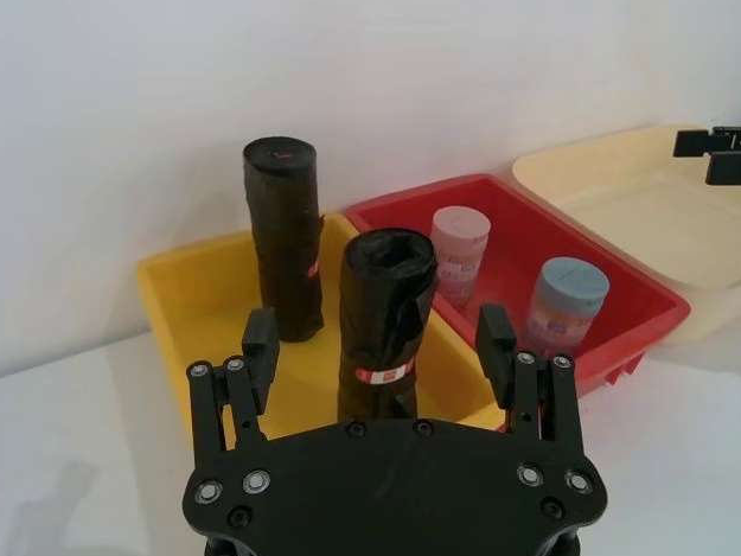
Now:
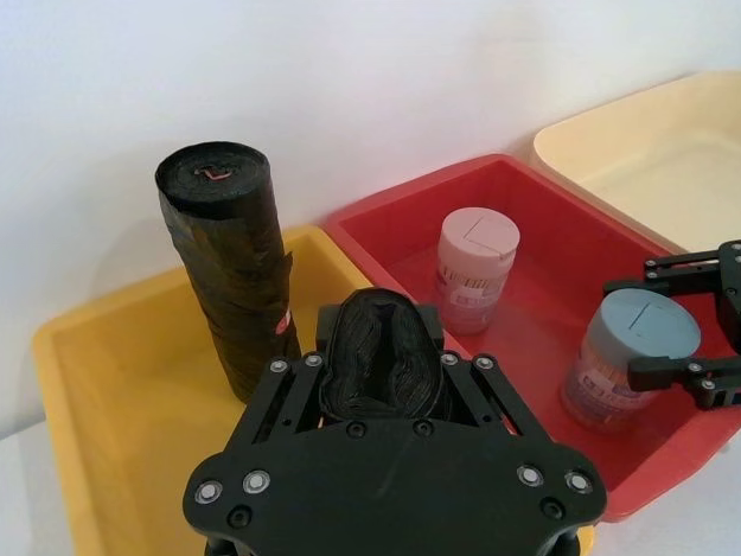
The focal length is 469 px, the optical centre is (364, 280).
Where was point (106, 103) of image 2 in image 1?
[212, 107]
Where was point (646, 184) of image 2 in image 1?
[611, 210]
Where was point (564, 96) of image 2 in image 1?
[540, 133]
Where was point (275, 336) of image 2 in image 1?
[307, 277]
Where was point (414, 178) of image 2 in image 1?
[415, 185]
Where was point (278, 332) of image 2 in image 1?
[308, 275]
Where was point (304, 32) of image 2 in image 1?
[342, 71]
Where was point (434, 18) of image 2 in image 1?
[435, 67]
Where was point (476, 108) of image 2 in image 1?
[466, 136]
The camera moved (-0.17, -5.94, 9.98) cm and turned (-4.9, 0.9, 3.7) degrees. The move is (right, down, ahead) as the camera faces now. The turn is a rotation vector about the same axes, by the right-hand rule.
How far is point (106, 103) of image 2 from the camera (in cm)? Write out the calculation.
Match in image 1: (212, 107)
Lens distortion: small
Without the rotation = (212, 107) rotated by (4.9, -0.9, -3.7) degrees = (186, 70)
Disparity in x = 186 - 106 = 80 px
Pixels from centre = 186 - 364 = -178 px
Depth = (focal length * move right - pixels from centre * move ahead) / disparity = (469 * (-0.17) - (-178) * 9.98) / 80 = (-79.73 - (-1776.44)) / 80 = 1696.71 / 80 = 21.2 cm
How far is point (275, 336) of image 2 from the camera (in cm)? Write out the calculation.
Match in image 1: (307, 277)
Lens distortion: small
Without the rotation = (307, 277) rotated by (4.9, -0.9, -3.7) degrees = (298, 241)
Disparity in y = 241 - 336 = -95 px
Pixels from centre = 241 - 280 = -39 px
Depth = (focal length * move down - pixels from centre * move ahead) / disparity = (469 * (-5.94) - (-39) * 9.98) / (-95) = (-2785.86 - (-389.22)) / (-95) = -2396.64 / (-95) = 25.2 cm
